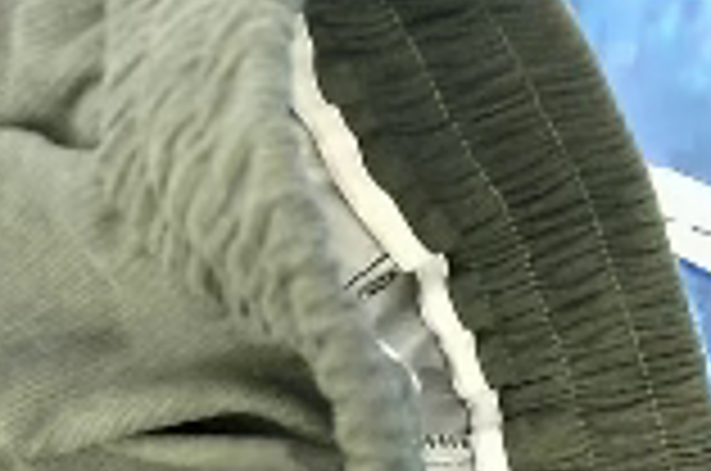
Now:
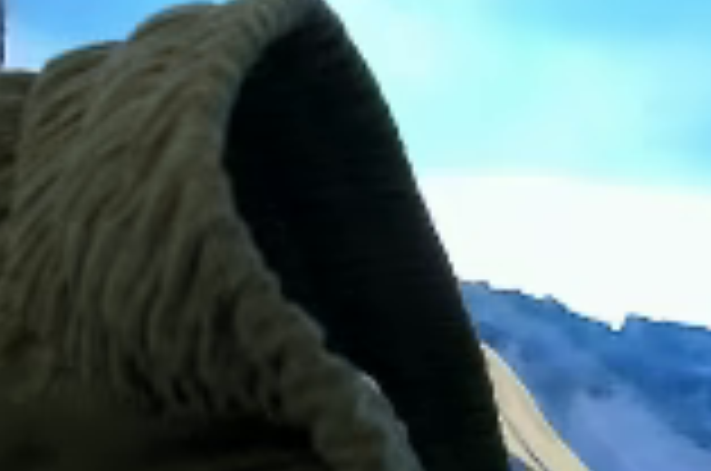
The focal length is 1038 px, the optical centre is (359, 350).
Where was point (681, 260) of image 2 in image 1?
out of view
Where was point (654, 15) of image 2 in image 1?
out of view
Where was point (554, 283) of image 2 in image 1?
out of view
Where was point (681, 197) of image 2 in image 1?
out of view
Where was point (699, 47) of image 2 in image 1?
out of view
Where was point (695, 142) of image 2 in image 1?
out of view
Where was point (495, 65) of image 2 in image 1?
out of view
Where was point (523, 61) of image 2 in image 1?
out of view
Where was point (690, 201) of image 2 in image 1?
out of view
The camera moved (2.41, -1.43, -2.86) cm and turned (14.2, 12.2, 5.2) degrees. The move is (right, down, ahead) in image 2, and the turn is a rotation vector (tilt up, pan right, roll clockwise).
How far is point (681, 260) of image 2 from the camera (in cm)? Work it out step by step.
Same point in image 1: out of view, so can't triangulate
Depth by eye ≈ 36.4 cm
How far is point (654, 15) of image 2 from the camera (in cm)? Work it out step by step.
Same point in image 1: out of view, so can't triangulate
Depth by eye ≈ 38.6 cm
